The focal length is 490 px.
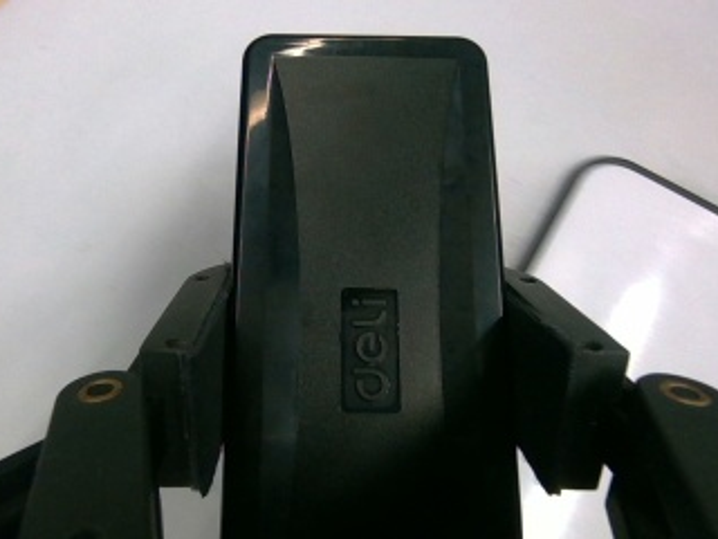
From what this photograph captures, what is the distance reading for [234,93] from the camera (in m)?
0.201

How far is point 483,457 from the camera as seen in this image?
0.075 m

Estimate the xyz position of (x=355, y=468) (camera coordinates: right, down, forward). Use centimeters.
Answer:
(-0.1, 2.9, 7.2)

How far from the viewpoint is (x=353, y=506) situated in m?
0.071

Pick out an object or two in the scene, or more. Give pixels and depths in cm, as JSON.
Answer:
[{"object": "black whiteboard eraser", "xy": [369, 279], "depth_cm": 7.9}, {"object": "board", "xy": [674, 279], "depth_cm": 18.6}]

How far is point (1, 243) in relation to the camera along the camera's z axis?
0.165m

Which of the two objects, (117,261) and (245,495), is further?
(117,261)

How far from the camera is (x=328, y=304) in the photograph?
7.8cm

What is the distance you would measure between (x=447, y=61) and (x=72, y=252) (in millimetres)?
146

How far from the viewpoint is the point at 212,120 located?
0.639 feet

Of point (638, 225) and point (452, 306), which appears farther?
point (638, 225)

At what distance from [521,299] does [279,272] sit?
39mm

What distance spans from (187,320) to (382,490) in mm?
38

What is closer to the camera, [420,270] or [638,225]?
[420,270]

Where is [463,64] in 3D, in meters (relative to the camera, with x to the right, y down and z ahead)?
(0.018, -0.037, 0.089)

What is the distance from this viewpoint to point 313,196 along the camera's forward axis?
81 mm

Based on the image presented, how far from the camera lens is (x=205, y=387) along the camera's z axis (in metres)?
0.068

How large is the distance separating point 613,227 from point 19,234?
0.221 m
